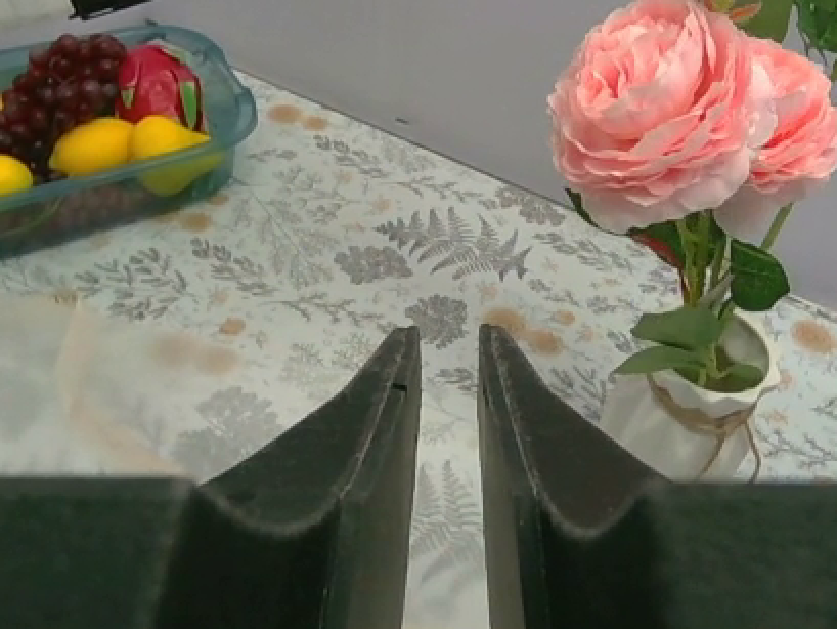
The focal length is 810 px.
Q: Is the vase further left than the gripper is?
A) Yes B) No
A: B) No
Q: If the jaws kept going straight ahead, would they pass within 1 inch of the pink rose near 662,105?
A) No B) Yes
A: A) No
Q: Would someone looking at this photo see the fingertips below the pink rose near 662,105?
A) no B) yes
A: B) yes
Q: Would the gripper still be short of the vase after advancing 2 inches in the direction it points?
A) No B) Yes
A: B) Yes
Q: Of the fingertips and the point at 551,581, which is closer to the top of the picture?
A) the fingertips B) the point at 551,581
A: A) the fingertips
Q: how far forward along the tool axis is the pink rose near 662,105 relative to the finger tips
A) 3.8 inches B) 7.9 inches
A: A) 3.8 inches
